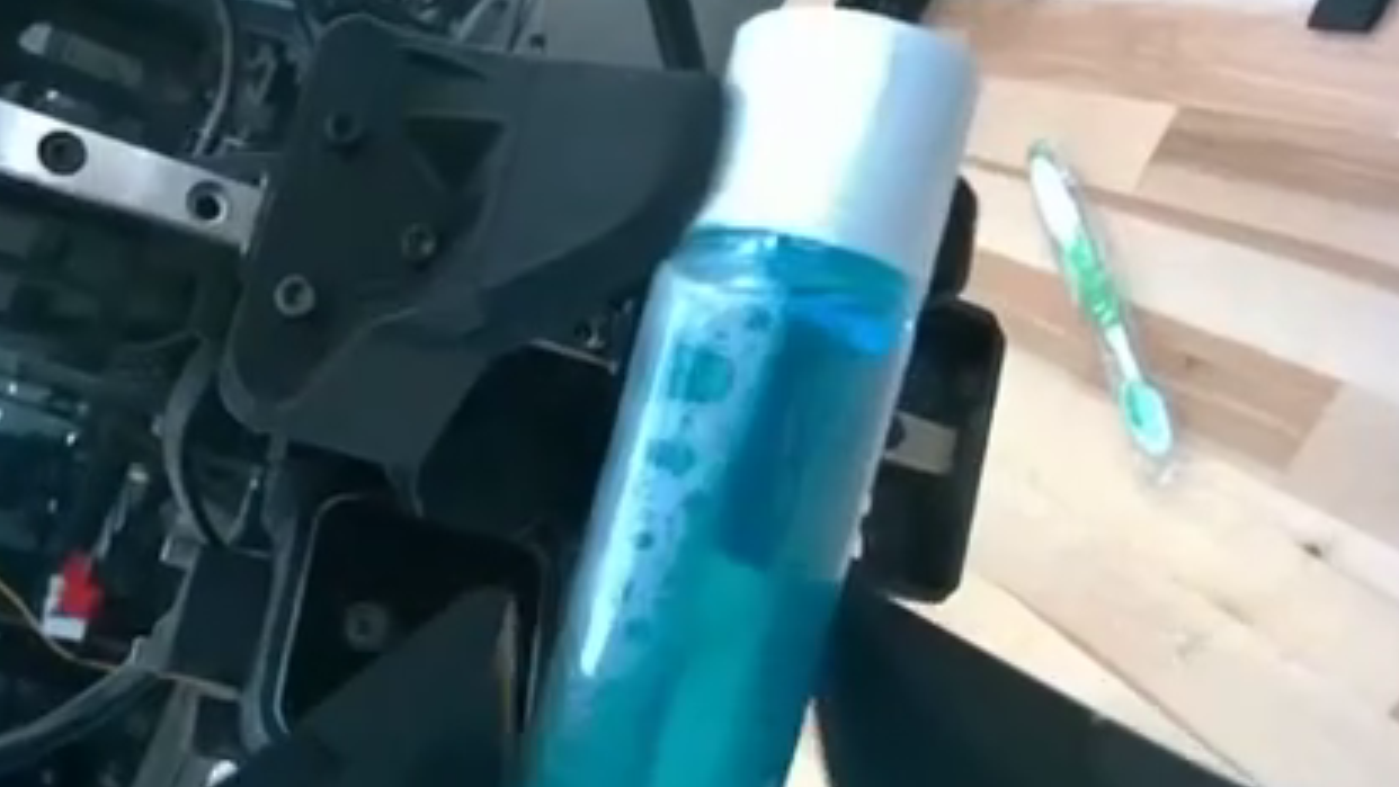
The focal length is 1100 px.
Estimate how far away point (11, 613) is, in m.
4.628
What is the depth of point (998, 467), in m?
0.509
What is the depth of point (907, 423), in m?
0.200
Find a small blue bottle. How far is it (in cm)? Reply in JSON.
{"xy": [772, 356], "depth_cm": 9.0}
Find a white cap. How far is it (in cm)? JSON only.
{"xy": [853, 86], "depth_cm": 9.3}
